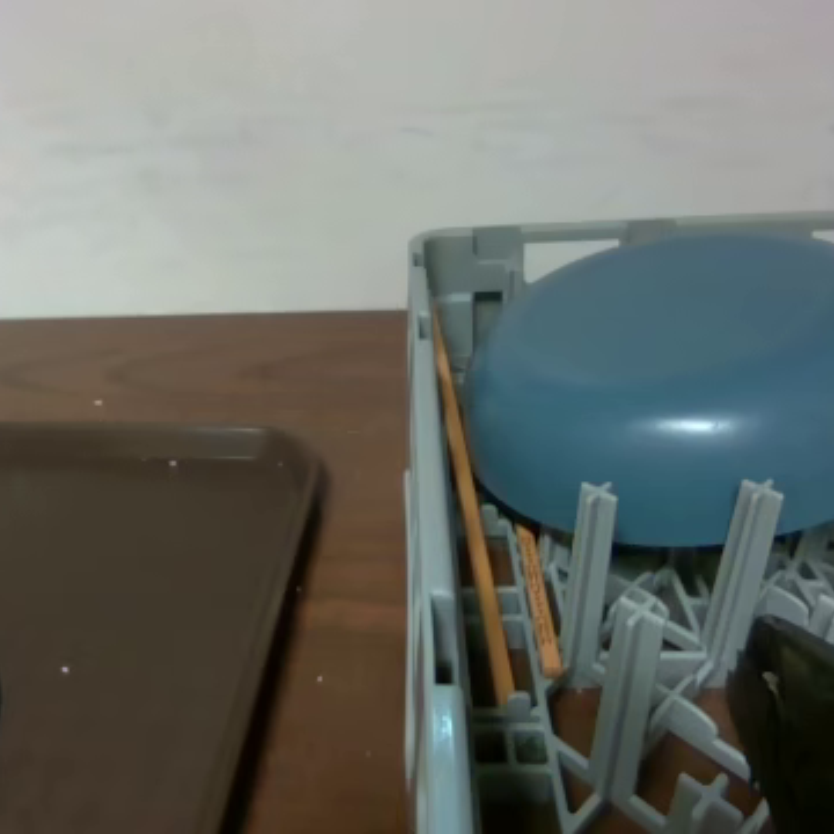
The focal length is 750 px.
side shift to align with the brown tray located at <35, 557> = left by 6.3 in
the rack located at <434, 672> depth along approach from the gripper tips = 2.6 in
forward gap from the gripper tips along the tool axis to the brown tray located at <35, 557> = 9.3 in
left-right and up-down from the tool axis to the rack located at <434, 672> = right by 0.8 in; down by 2.3 in
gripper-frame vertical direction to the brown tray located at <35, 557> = down
